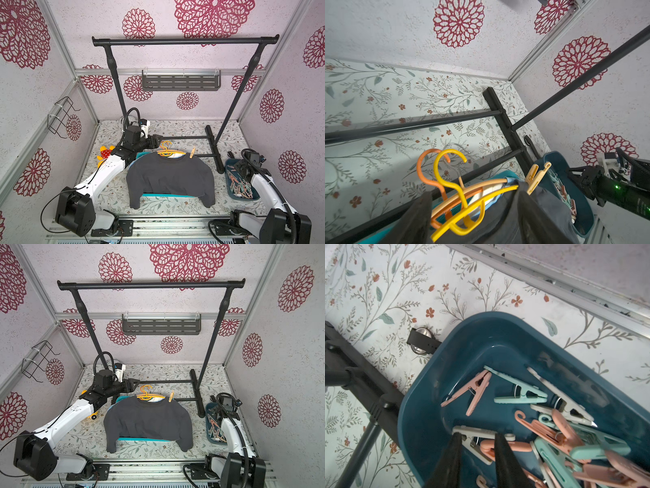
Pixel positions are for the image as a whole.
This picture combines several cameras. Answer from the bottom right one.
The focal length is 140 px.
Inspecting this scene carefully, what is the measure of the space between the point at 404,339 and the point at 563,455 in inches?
10.43

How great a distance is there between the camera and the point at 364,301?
0.819 feet

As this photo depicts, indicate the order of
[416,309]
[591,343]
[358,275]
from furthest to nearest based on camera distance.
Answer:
[358,275]
[416,309]
[591,343]

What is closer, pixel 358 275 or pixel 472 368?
pixel 472 368

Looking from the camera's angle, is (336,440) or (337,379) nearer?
(337,379)

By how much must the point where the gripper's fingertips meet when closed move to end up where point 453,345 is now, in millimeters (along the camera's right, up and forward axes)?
(-29, 68, 42)

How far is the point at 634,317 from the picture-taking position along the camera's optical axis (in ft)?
0.52

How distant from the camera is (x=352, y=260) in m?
0.27

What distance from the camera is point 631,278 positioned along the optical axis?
0.17m

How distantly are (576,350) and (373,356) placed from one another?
316 mm

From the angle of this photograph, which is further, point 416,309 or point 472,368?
point 416,309

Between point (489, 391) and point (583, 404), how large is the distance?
0.341 ft

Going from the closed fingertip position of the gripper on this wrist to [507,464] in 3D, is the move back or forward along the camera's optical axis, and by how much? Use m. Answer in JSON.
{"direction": "back", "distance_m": 0.029}

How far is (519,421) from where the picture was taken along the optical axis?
0.16m

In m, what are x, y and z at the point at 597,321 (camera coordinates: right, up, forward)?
(0.124, 0.048, 0.163)

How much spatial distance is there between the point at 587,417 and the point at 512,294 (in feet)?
0.52

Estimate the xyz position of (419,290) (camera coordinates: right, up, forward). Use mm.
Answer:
(-116, 119, 222)

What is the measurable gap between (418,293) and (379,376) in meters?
0.14

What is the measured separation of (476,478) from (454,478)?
0.11 m

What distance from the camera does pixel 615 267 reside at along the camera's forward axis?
174mm

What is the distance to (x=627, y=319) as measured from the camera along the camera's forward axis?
0.16m

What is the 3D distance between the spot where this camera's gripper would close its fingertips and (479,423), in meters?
0.09

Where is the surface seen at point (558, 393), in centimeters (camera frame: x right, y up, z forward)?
(7.7, -2.8, 15.5)

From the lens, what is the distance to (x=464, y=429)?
171 mm

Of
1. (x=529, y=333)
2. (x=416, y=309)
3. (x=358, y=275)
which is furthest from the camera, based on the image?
(x=358, y=275)

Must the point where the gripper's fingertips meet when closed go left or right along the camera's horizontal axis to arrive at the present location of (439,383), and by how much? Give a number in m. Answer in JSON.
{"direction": "left", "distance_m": 0.054}

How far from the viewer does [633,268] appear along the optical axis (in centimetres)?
16.8
